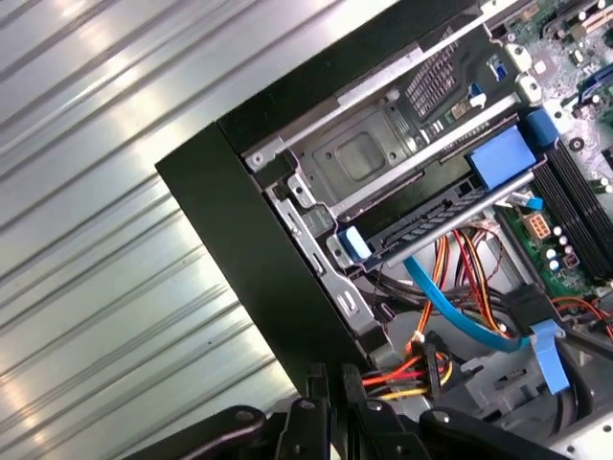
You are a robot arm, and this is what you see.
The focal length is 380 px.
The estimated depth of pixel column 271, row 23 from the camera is 34.1 cm.
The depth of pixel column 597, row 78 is 30.6 cm.
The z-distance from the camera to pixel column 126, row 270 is 35.5 cm.
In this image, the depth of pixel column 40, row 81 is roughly 34.9 cm.
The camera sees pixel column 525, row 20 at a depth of 31.0 cm.
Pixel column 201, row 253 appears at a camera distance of 35.3 cm.
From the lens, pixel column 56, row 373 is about 36.1 cm away.
